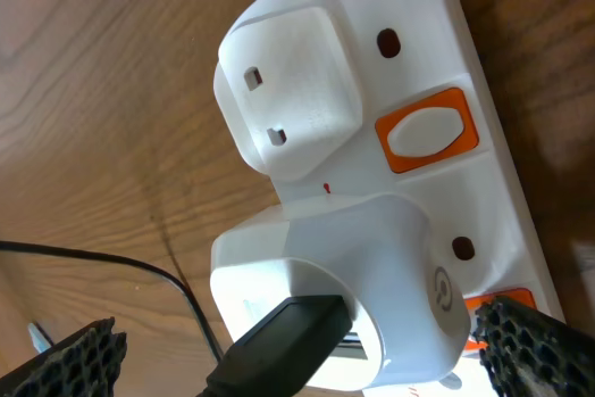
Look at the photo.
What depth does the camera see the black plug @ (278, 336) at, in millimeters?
70 millimeters

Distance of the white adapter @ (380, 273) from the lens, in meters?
0.07 meters

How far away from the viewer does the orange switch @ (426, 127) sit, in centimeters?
9 centimeters

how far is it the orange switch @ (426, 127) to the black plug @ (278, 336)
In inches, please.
2 inches

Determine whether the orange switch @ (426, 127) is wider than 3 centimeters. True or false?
False

